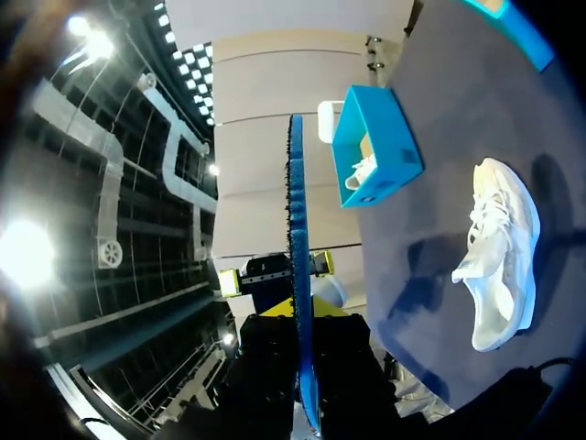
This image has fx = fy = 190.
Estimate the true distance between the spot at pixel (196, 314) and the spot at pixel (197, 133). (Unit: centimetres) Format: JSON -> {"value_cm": 629}
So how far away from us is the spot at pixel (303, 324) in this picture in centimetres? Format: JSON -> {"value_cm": 8}
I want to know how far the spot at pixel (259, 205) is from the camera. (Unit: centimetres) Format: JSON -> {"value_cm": 186}
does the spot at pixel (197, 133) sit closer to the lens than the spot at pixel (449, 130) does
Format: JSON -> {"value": false}
